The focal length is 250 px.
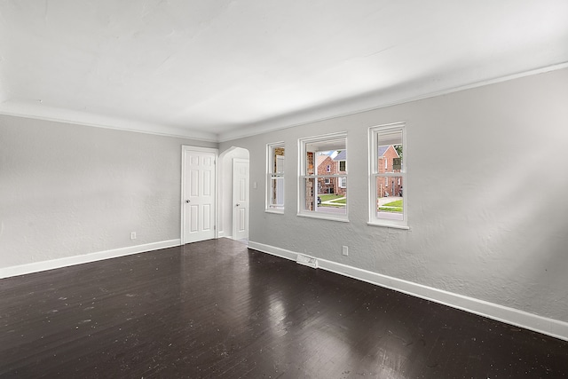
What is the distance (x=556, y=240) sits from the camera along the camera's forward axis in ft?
7.33

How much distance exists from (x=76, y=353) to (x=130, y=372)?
59 centimetres

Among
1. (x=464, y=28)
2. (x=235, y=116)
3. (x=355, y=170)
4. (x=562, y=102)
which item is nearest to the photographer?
(x=464, y=28)

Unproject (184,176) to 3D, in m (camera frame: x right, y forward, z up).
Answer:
(-2.19, 5.47, 0.29)

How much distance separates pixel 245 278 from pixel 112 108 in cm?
335

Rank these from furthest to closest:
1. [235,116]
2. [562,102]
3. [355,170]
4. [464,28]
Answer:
[235,116], [355,170], [562,102], [464,28]

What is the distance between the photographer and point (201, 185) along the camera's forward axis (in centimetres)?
576

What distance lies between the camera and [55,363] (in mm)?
1866

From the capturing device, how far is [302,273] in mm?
3717

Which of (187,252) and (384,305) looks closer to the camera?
(384,305)

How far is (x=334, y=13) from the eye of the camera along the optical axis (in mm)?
1715

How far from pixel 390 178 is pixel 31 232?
536cm

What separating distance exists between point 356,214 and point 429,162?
45.0 inches

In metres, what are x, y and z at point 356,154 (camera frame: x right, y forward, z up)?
(1.04, 3.57, 0.50)

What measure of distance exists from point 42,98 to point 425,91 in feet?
16.3

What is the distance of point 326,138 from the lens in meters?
4.02

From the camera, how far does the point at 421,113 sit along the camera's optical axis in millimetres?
2973

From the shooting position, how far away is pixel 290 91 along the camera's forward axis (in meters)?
3.19

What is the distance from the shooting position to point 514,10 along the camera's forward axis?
1655 mm

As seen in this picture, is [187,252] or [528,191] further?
[187,252]

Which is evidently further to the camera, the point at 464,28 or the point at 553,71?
the point at 553,71

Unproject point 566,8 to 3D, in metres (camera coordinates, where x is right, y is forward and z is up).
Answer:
(1.86, 1.64, 1.19)

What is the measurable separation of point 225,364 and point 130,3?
2578 mm
